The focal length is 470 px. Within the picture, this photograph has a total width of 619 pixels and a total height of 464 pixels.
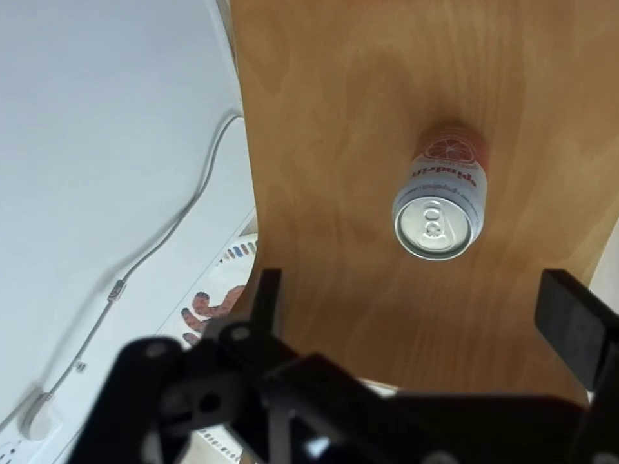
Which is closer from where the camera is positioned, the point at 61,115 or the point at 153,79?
the point at 61,115

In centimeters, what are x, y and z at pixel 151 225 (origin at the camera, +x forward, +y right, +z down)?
(80.7, -26.7, -1.2)

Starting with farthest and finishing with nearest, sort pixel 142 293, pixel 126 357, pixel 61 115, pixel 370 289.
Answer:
pixel 142 293
pixel 61 115
pixel 370 289
pixel 126 357

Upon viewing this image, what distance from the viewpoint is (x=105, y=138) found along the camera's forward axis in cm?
71.1

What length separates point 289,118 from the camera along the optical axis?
0.454 m

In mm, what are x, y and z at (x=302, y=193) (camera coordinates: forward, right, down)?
(495, -7, -41)

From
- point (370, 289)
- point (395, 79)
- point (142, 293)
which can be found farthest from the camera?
point (142, 293)

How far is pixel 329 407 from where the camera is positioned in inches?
3.30

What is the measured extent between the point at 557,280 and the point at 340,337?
366 mm

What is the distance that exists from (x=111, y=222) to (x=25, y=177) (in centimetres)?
14.9

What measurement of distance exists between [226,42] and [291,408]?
40.81 inches

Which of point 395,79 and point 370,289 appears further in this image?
point 370,289

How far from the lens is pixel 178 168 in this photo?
87.4 centimetres

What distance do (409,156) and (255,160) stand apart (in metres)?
0.155

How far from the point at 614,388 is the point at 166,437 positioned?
88 mm

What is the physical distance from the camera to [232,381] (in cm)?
11.3

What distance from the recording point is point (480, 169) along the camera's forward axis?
0.369 m

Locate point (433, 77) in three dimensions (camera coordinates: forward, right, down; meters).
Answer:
(0.403, 0.106, -0.133)

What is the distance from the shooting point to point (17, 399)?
1.930 ft

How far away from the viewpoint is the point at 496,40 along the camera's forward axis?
37.0 cm

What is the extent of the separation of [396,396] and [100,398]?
5.9 cm

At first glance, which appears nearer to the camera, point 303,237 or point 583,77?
point 583,77

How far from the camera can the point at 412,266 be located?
0.509m
